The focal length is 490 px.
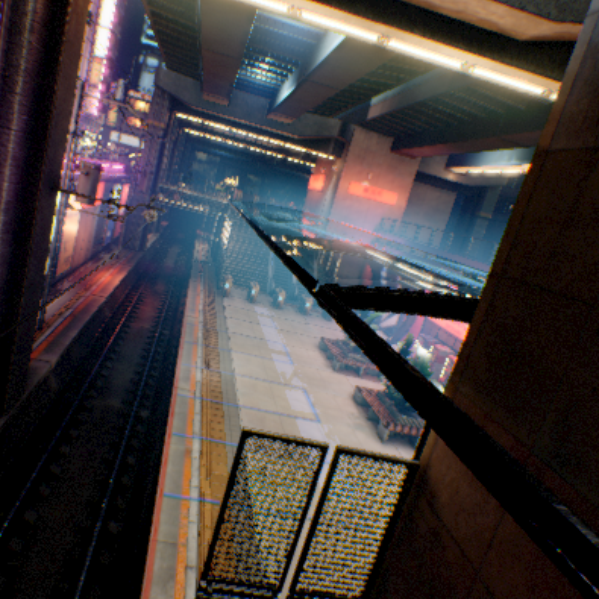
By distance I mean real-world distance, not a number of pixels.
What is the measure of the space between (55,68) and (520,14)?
428 inches

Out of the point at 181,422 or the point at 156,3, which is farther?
the point at 156,3

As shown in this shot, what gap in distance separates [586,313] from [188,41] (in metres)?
30.0

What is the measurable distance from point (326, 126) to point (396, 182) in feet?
26.1

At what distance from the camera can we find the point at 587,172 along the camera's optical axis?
17.3ft

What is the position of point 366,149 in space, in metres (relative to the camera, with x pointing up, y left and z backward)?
(13.07, -5.56, -43.25)

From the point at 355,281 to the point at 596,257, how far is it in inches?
1621

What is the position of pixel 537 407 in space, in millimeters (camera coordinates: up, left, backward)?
(-1076, -2338, -5130)

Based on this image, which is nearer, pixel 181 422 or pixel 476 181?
pixel 181 422

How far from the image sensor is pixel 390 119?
37.3m

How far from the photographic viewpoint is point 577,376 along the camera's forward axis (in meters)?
4.78

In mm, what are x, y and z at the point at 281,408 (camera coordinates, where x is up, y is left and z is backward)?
(-4260, 797, -18935)

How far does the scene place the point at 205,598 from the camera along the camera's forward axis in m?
6.45

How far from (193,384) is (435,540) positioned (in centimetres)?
1390

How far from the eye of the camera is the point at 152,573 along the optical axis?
31.0 ft

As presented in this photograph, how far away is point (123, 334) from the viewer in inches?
973

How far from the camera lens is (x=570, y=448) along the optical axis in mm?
4648

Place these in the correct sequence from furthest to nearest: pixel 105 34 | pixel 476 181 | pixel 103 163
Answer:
1. pixel 105 34
2. pixel 476 181
3. pixel 103 163

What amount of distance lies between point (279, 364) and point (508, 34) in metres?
16.0

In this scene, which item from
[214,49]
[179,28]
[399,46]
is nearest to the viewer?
[399,46]

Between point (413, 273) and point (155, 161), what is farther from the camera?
point (155, 161)

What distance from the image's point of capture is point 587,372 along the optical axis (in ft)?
15.3

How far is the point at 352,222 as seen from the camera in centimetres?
4456
